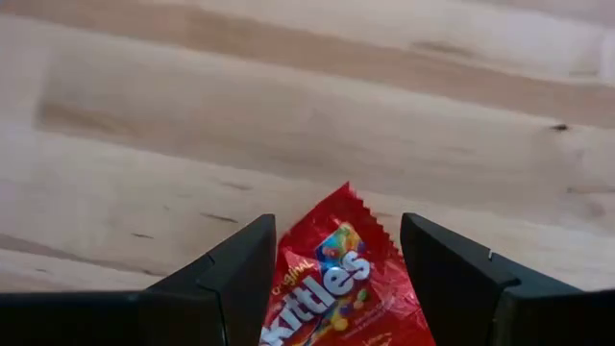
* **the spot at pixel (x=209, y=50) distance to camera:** 13 centimeters
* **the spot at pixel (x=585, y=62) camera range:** 13 centimeters
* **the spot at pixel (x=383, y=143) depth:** 13 centimeters
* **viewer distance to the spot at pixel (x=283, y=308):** 11 centimeters
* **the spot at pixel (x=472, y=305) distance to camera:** 7 centimeters
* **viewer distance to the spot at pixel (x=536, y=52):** 13 centimeters
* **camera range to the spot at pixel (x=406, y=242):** 10 centimeters
